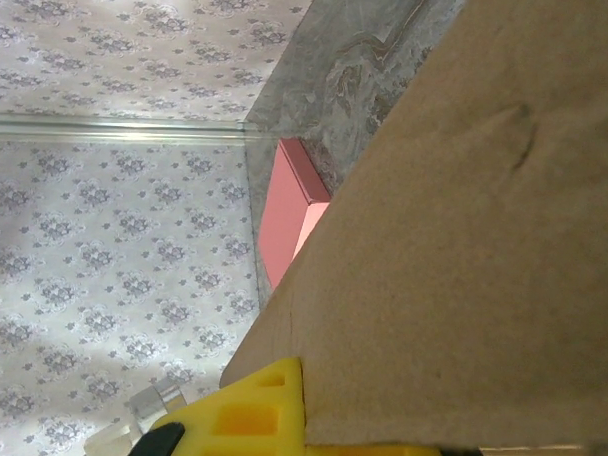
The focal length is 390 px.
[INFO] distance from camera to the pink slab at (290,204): 48.4 cm
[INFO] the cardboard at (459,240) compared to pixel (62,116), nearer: the cardboard at (459,240)
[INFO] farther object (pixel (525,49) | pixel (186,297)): pixel (186,297)
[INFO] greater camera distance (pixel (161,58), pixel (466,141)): pixel (161,58)
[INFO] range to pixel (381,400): 7.0 cm
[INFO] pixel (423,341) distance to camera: 6.6 cm
